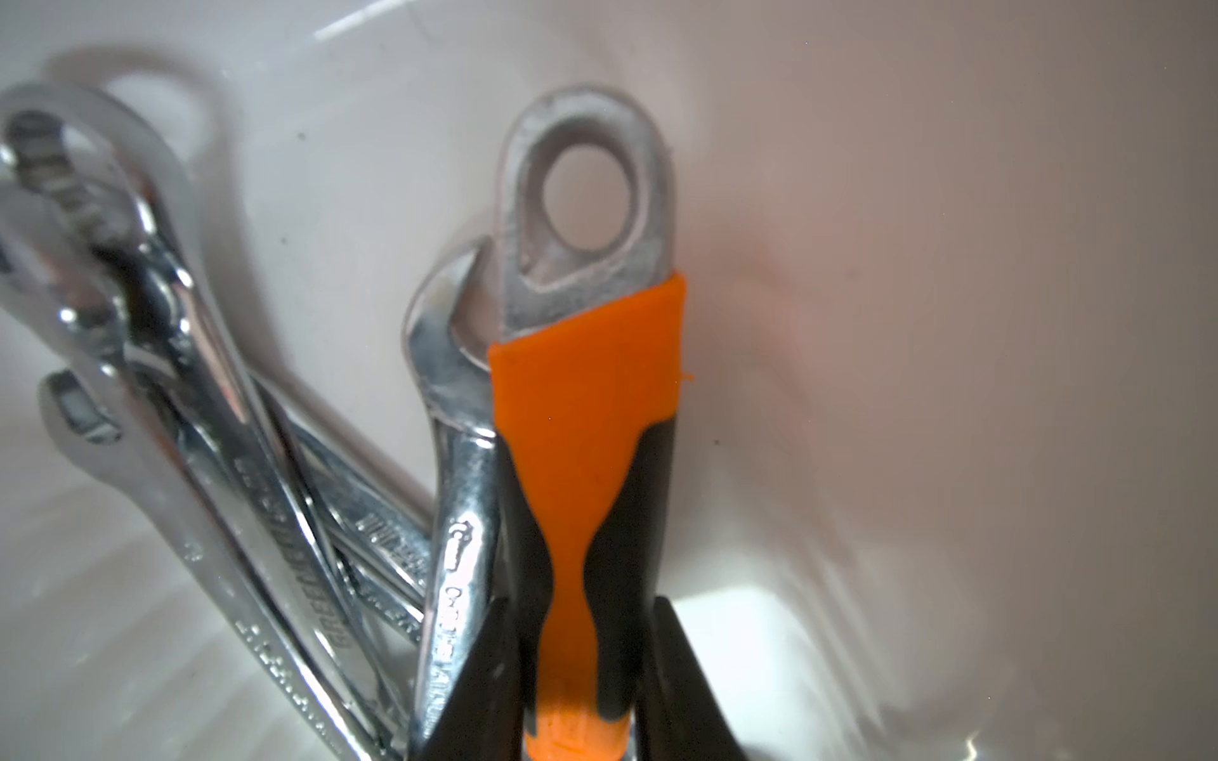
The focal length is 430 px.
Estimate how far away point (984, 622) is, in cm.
9.9
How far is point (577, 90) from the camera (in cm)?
6.5
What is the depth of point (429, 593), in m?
0.10
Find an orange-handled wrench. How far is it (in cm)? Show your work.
Location: (585, 355)
Endpoints: (494, 421), (673, 429)
Size in pixels = √((673 − 494)² + (429 − 421)²) = 179 px
True size ≈ 2.7 cm
Distance = focal length × true size / size in pixels = 430 × 2.7 / 179 = 6.5 cm
